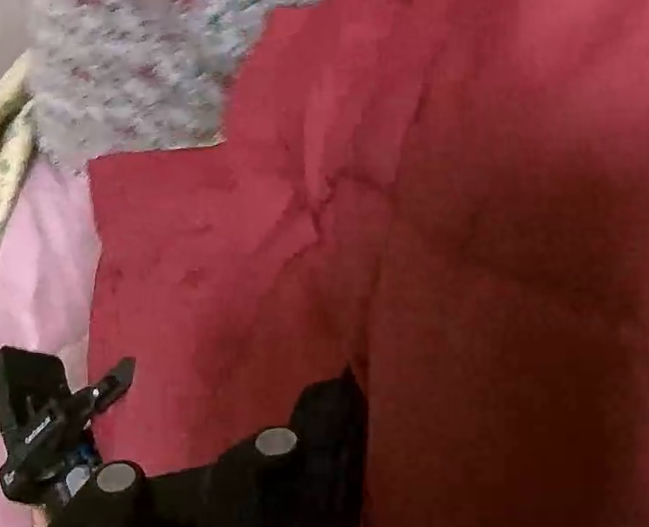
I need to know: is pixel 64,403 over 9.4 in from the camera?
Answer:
yes
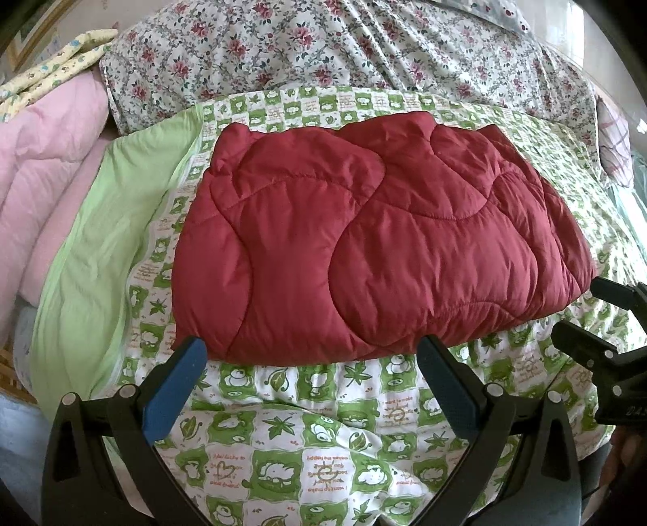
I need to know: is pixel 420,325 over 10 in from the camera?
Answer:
no
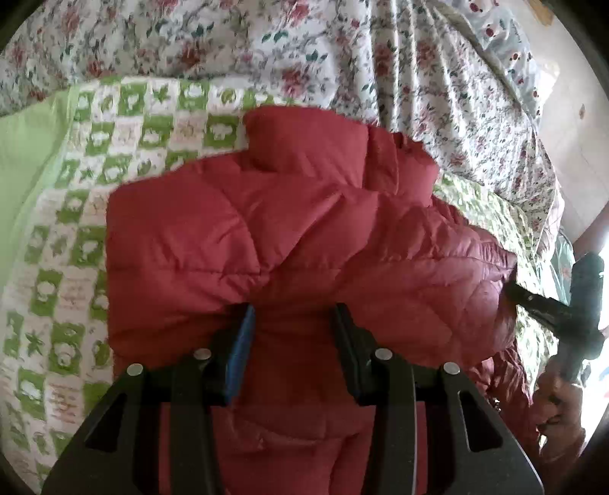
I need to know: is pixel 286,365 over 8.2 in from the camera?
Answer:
no
